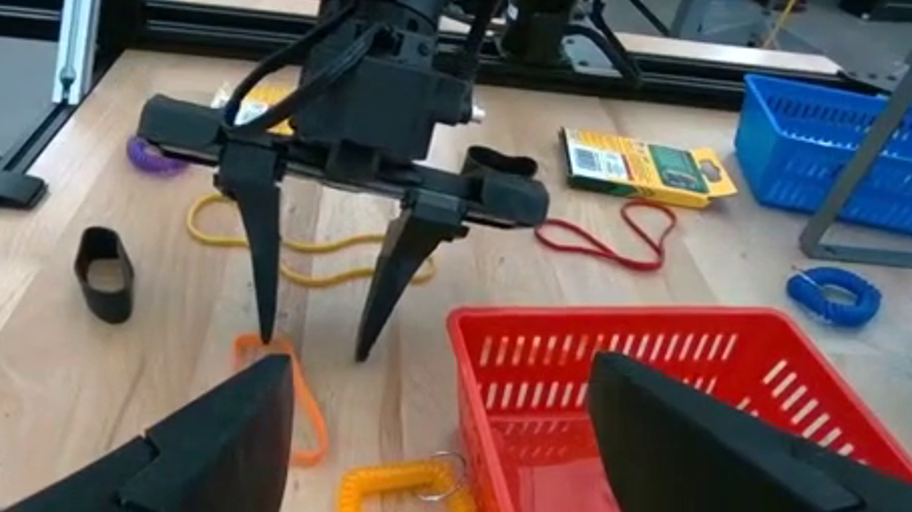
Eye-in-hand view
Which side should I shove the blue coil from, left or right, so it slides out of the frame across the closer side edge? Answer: left
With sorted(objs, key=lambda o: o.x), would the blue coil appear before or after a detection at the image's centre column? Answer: after
